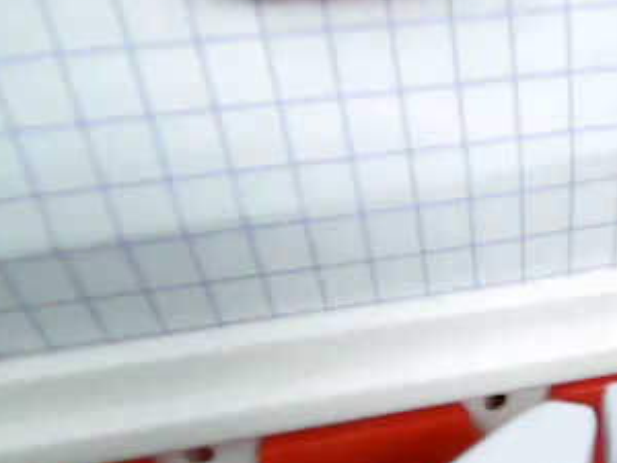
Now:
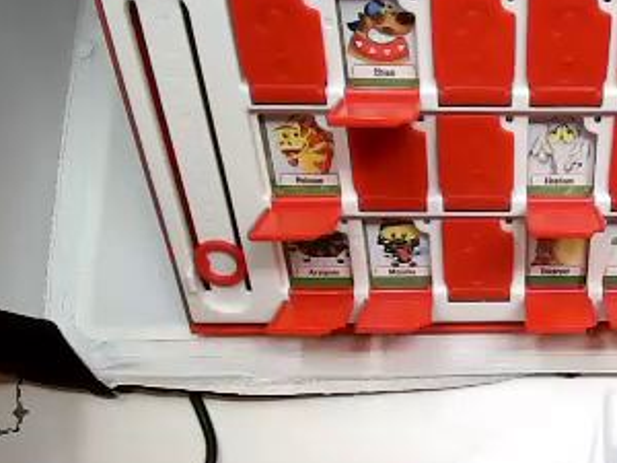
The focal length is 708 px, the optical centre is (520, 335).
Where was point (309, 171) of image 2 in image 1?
out of view
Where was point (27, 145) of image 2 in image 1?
out of view
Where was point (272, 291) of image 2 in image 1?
out of view
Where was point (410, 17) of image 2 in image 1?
out of view
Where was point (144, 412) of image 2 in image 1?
out of view
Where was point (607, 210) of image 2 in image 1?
out of view
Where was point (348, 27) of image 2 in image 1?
out of view
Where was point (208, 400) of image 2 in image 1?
out of view
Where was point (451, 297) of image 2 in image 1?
out of view
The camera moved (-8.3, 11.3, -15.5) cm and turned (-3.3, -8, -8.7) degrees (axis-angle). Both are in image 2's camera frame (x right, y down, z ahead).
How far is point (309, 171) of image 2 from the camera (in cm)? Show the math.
In image 1: out of view, so can't triangulate
Depth ≈ 26.2 cm
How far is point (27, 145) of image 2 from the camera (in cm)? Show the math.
In image 1: out of view, so can't triangulate
Depth ≈ 29.2 cm
